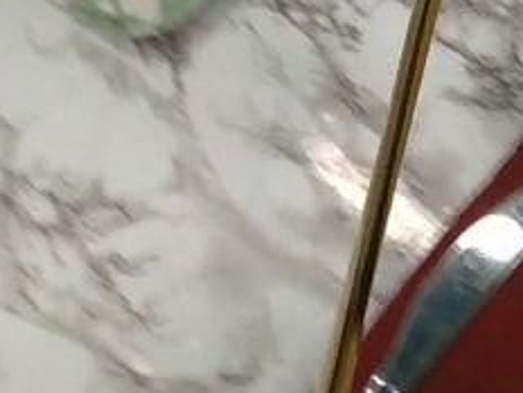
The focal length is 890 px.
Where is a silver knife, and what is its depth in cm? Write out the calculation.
Pixel: (488, 254)
Opposite edges: (426, 278), (473, 317)
Size in pixels = sqrt((473 - 426)**2 + (317 - 278)**2) = 61 px
Real size ~ 2.4 cm
Distance = focal length * real size / size in pixels = 890 * 2.4 / 61 = 35.0 cm
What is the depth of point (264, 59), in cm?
42.2
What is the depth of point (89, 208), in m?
0.444
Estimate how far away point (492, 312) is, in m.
0.335
